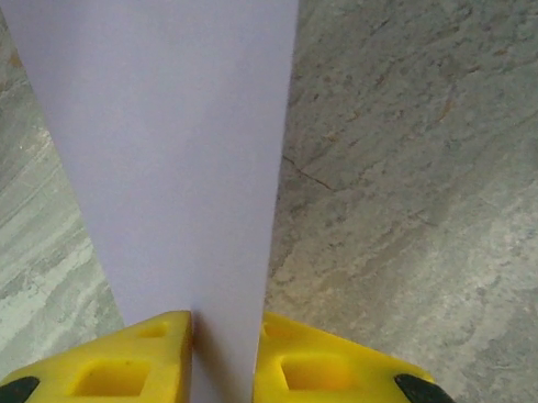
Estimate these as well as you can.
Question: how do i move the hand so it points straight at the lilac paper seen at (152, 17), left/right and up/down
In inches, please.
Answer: Left: 0.6 inches; up: 2.3 inches

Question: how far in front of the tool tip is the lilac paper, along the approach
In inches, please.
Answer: 2.0 inches

